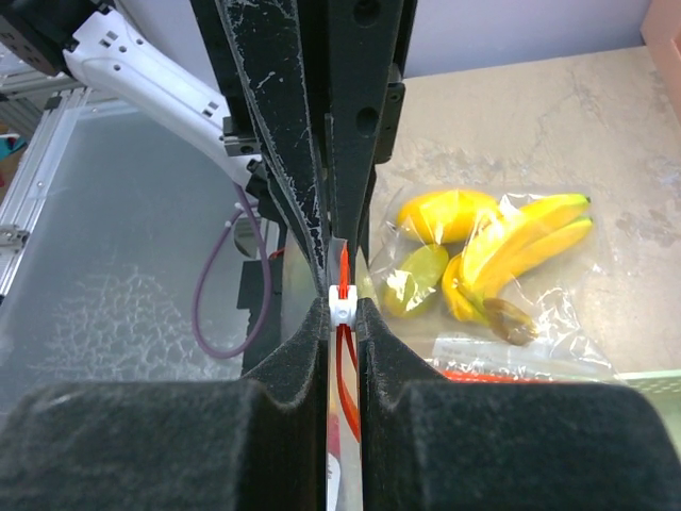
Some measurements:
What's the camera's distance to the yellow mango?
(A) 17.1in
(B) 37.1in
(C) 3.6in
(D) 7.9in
A
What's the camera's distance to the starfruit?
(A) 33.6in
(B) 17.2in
B
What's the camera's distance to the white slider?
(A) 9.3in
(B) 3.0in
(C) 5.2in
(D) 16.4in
C
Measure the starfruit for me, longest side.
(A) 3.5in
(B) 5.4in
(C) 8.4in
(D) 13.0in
A
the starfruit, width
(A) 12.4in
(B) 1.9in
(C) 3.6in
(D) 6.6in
B
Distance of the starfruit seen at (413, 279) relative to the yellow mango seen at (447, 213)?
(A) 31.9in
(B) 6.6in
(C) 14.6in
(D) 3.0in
D
